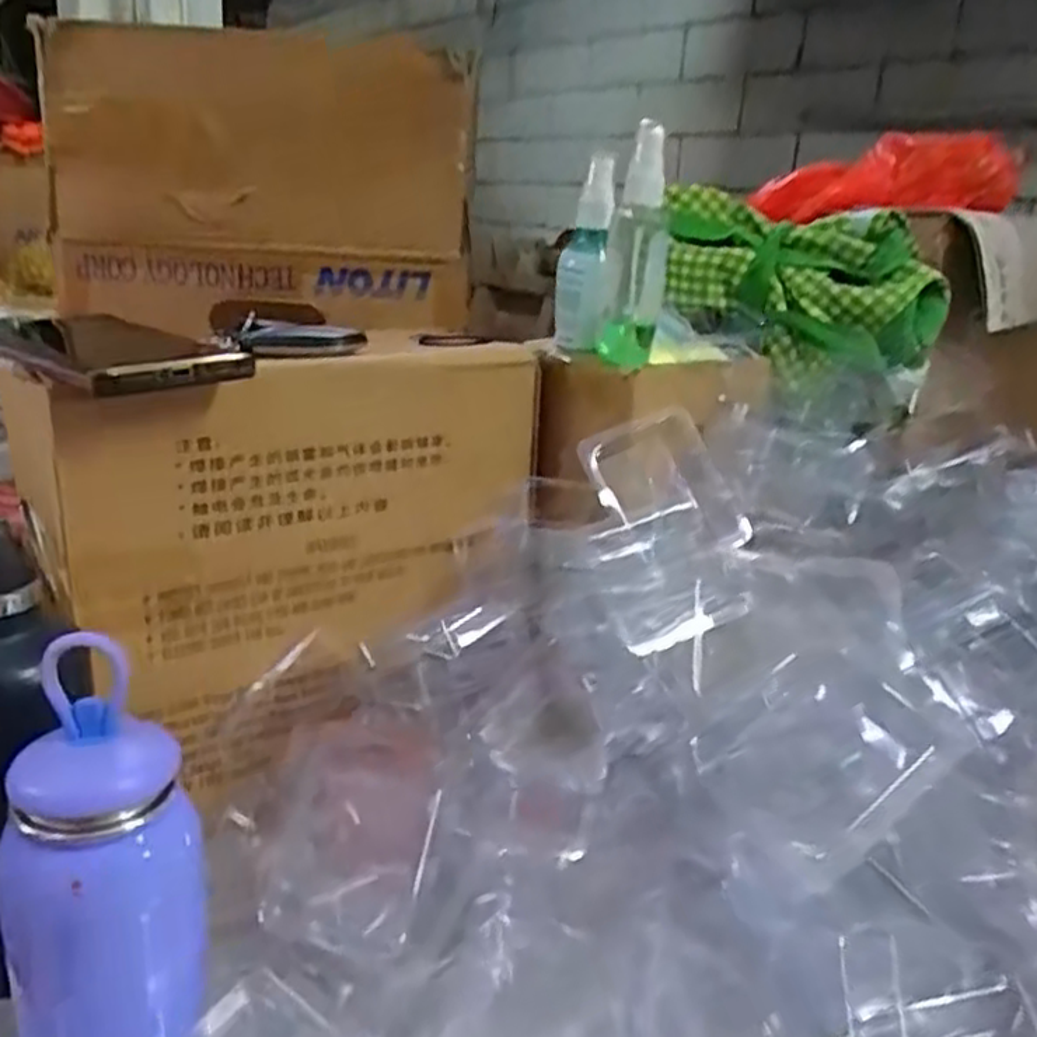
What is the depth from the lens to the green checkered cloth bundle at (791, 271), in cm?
63.8
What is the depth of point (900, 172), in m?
0.711
